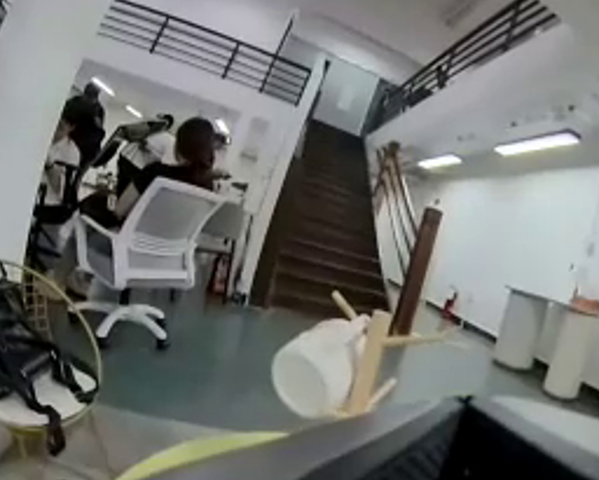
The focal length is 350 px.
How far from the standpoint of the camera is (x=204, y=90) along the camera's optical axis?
255.60 inches

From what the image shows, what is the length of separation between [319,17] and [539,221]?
19.874ft

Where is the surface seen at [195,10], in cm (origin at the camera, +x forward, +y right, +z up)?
(644.6, -225.3, 420.1)

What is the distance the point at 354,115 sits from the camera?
7.538 m

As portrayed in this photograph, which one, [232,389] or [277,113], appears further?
[277,113]

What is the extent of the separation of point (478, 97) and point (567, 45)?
1.164m

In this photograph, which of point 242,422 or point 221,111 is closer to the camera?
point 242,422

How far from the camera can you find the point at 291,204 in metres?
3.151

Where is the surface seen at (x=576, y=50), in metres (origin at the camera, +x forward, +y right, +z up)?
(1.675, 1.724, 1.337)

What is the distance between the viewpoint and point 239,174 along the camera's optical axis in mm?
6639

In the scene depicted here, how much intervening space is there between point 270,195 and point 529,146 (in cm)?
256.4

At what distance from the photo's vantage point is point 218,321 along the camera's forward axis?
251.1 cm

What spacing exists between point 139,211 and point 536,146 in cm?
333.0

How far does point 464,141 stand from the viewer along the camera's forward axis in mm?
4293

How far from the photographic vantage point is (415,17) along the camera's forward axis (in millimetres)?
5933

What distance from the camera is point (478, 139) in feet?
13.375

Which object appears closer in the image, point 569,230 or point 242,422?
point 242,422
